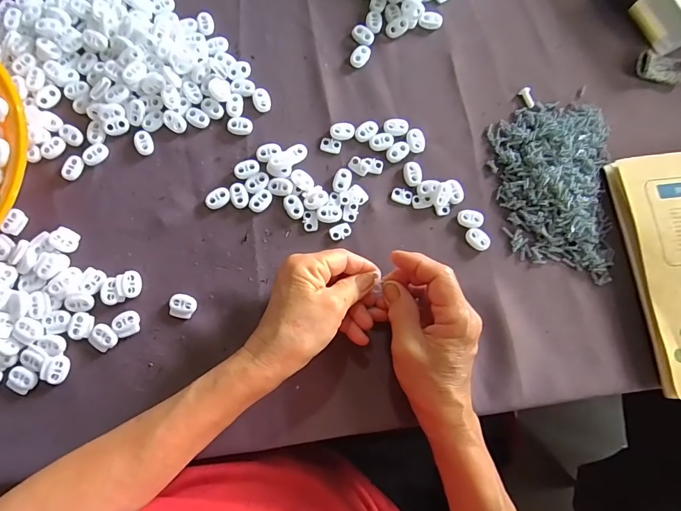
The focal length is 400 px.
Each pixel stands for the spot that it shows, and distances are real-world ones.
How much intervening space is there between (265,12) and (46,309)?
0.339 metres

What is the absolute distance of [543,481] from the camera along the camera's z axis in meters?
0.873

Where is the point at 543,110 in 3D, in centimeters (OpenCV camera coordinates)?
(19.1, -13.9, 39.9)

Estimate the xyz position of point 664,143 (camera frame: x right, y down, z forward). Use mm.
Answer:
(309, -107, 413)

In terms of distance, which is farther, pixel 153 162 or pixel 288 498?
pixel 153 162

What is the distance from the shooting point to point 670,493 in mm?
576

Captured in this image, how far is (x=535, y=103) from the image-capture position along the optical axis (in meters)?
0.398

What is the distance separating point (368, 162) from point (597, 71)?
0.253 metres

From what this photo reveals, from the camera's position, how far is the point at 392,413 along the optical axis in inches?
12.97

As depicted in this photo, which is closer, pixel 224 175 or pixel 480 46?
pixel 224 175

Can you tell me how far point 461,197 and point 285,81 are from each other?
0.195m

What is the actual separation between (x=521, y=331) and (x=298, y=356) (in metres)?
0.206

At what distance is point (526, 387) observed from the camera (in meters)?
0.350

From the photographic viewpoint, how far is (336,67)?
1.247 feet

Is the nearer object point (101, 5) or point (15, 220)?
point (15, 220)

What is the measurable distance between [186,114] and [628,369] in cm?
44.9

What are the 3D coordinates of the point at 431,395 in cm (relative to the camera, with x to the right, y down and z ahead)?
(6.2, 9.8, 28.5)

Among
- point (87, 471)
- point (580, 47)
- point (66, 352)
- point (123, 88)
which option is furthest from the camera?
point (580, 47)

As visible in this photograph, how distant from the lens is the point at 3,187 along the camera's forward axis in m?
0.293

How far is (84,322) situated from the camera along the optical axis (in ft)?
1.003

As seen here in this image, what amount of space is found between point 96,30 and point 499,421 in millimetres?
949

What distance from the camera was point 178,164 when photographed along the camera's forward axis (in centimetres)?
34.5

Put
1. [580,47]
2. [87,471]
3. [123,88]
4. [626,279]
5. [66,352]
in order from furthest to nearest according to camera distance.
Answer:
[580,47], [626,279], [123,88], [66,352], [87,471]
